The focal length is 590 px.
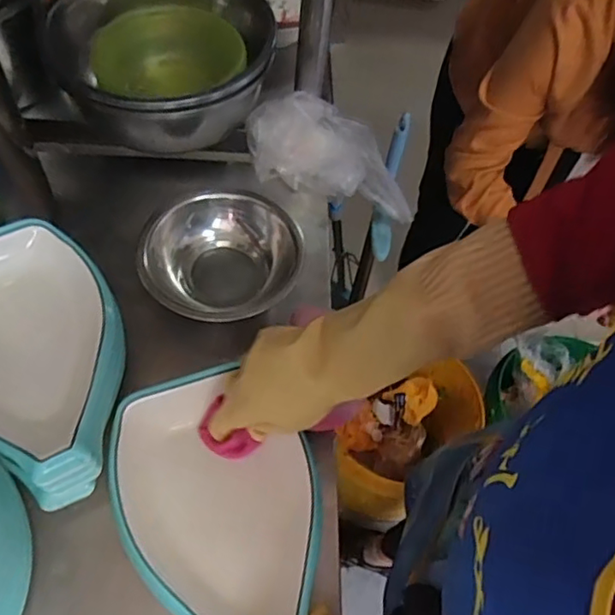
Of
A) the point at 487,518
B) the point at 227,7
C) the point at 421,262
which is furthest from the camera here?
the point at 227,7

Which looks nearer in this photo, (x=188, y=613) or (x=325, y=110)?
(x=188, y=613)

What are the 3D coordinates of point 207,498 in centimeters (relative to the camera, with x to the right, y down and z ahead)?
(-8.9, 16.9, 52.2)

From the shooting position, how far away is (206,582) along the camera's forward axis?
1.598ft

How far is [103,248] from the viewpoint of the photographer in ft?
2.268

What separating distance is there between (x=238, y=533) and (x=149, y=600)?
88 mm

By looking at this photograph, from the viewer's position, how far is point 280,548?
1.622 feet

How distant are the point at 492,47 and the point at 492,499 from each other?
3.297 ft

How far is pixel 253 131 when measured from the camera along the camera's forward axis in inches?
28.56

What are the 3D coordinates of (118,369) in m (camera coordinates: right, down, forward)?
(-0.173, 0.057, 0.539)

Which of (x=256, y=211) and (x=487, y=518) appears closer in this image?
(x=487, y=518)

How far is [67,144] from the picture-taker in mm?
759

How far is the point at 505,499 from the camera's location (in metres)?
0.272

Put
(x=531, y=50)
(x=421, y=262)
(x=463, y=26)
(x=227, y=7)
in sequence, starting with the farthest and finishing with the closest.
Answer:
(x=463, y=26), (x=531, y=50), (x=227, y=7), (x=421, y=262)

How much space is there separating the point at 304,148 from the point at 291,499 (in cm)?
42.8

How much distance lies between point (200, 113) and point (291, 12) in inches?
12.46

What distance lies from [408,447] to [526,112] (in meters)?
0.624

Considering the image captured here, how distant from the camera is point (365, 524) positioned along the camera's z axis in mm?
1247

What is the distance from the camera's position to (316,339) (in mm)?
456

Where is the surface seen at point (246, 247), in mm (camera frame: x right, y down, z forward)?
(-70, -69, 677)

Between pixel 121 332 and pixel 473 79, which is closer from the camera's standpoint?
pixel 121 332

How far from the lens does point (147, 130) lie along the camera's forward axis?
0.675 metres

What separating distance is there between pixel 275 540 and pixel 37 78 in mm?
625
